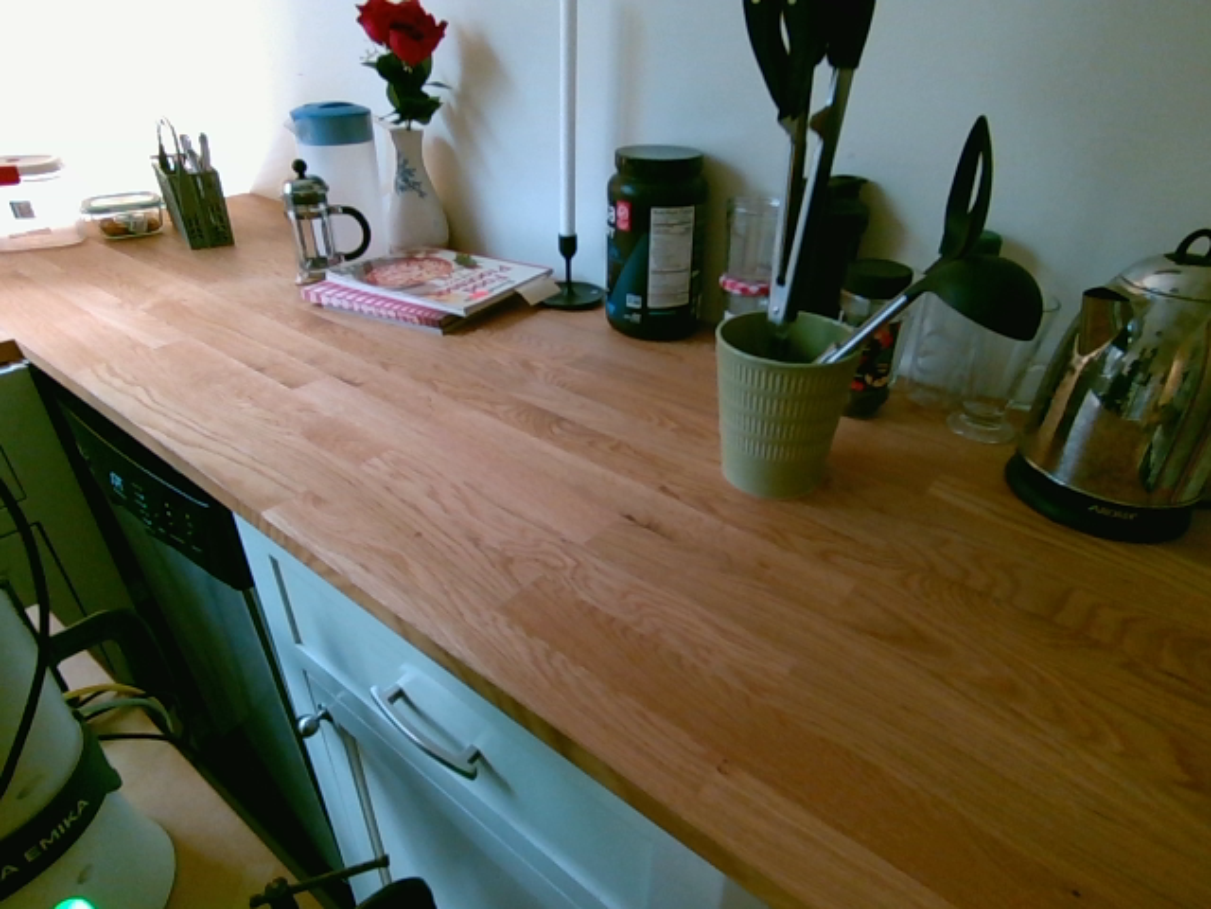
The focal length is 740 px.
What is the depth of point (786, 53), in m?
0.529
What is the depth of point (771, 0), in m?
0.506
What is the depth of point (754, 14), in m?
0.521
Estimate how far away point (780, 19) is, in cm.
51.2
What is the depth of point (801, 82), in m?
0.544
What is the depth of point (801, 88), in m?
0.549
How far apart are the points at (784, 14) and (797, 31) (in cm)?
1.4
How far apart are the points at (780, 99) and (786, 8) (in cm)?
6.7
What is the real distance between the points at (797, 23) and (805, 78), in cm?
4.6
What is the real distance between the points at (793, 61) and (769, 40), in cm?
2.3
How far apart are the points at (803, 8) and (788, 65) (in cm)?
4.2
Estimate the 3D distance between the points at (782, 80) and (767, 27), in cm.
4.0
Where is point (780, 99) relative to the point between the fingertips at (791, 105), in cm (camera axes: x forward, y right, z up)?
-1.0, -1.1, -0.1
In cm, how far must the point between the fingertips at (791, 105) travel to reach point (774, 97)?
1.7
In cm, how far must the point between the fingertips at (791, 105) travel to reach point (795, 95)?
2.1
